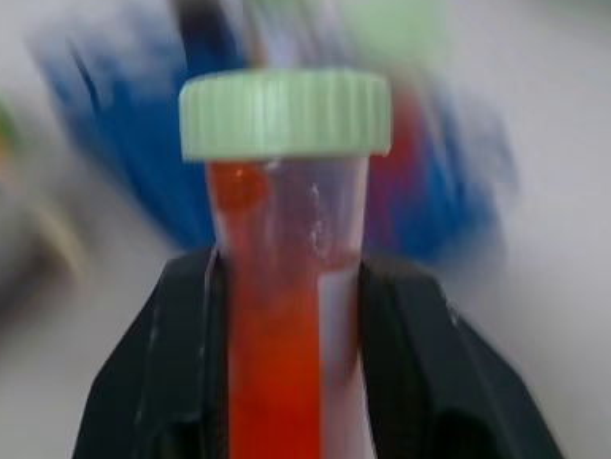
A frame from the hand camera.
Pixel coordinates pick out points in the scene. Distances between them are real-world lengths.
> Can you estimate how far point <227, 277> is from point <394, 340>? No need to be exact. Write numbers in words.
Three centimetres.
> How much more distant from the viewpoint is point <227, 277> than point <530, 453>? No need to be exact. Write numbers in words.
Three centimetres.
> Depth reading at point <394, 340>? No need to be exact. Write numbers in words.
Eight centimetres.
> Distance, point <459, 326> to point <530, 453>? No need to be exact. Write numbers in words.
Two centimetres.
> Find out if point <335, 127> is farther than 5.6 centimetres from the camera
Yes.
